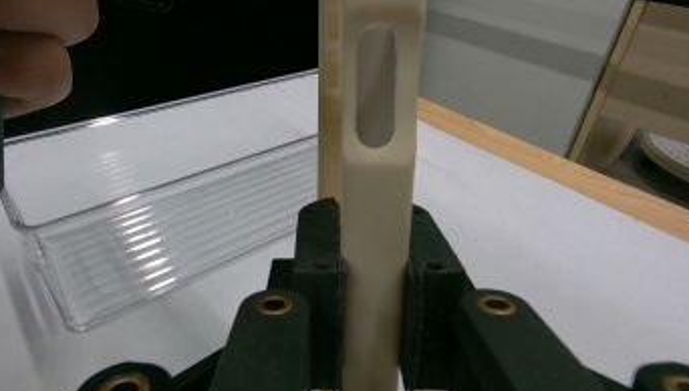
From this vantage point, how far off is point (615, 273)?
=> 30.3 centimetres.
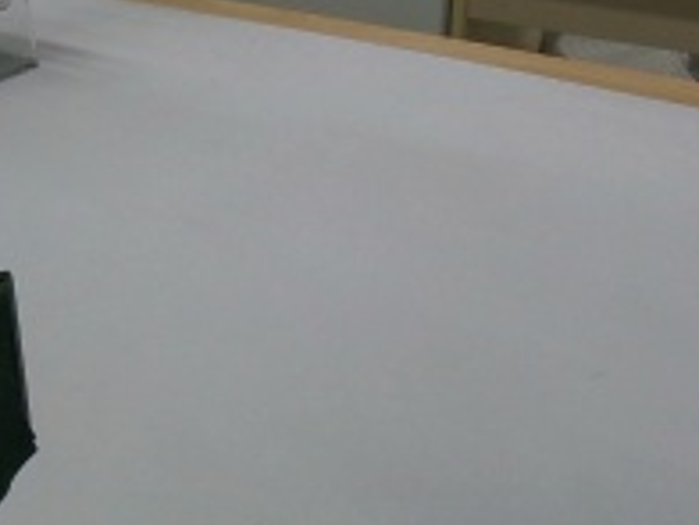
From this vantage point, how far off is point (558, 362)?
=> 23.1 centimetres.
